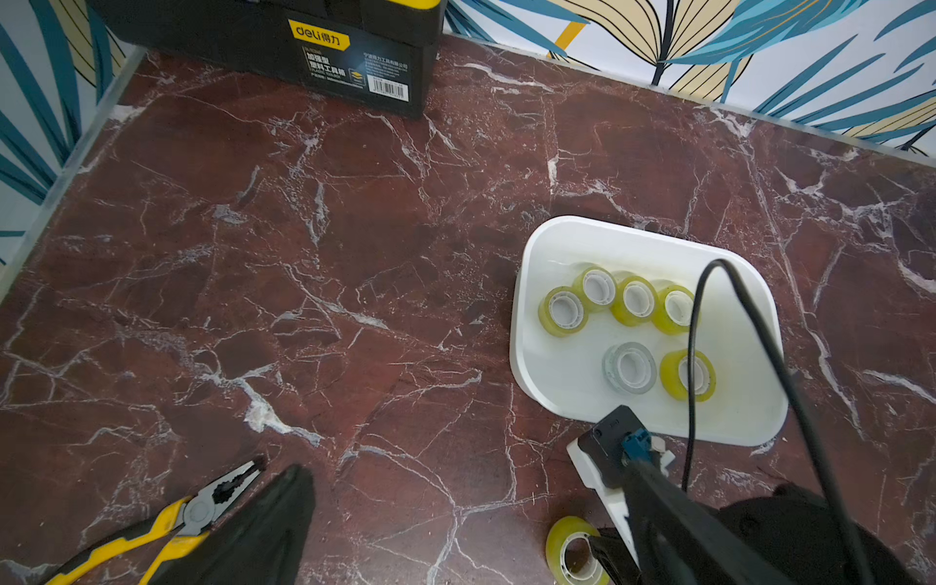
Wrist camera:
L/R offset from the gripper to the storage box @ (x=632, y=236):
Right: 15.5 cm
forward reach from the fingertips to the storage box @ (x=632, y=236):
23.5 cm
